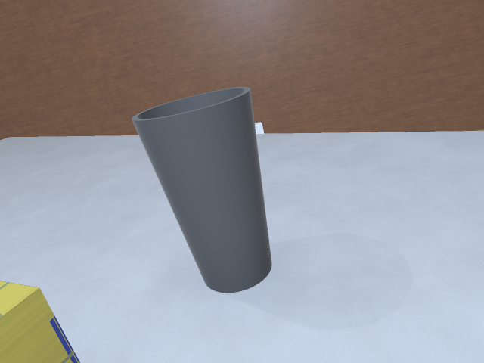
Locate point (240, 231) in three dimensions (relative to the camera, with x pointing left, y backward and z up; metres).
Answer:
(0.001, -0.192, -0.028)

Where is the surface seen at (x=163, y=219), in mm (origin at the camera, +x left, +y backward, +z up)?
(74, -328, -36)

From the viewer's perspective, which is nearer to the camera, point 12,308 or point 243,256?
point 12,308

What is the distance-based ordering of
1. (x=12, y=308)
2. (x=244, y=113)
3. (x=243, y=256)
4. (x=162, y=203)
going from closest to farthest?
1. (x=12, y=308)
2. (x=244, y=113)
3. (x=243, y=256)
4. (x=162, y=203)

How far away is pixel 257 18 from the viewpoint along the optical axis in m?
2.637

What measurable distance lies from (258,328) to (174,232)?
141mm

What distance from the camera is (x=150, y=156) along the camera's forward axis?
0.596ft

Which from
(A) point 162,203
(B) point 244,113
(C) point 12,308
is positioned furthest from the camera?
(A) point 162,203

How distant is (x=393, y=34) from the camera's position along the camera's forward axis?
2.606 m

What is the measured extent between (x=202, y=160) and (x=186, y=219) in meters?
0.039

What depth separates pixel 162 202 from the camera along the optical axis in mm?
370

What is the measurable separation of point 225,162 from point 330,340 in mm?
98

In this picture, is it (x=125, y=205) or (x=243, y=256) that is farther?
(x=125, y=205)

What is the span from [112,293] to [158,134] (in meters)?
0.130

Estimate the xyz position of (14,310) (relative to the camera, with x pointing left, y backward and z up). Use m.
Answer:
(0.067, -0.102, -0.038)

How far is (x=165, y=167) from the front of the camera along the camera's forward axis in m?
0.177

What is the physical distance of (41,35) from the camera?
2.809 m

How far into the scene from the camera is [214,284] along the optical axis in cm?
21.1

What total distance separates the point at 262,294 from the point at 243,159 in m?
0.080

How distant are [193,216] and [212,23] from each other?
278.6 centimetres

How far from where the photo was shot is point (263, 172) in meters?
0.385

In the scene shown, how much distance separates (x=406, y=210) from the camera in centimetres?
24.9
